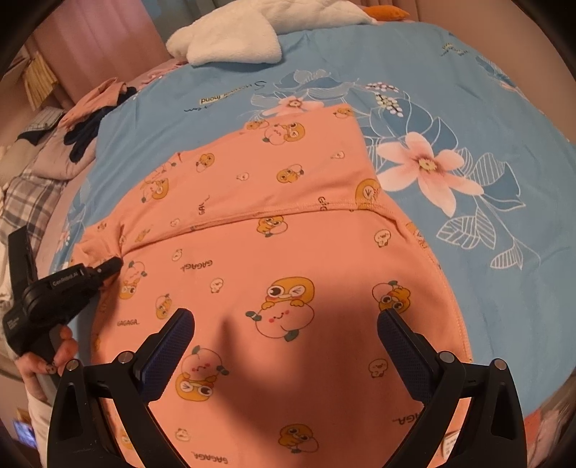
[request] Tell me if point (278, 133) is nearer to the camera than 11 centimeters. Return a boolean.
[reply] false
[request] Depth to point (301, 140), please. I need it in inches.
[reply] Maybe 8 inches.
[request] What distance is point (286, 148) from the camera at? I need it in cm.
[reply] Around 22 centimeters.
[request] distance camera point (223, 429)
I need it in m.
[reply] About 0.11 meters.
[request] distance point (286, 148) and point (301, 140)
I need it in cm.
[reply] Roughly 2 centimeters in a straight line.
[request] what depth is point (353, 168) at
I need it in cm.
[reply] Somewhere near 17 centimeters.
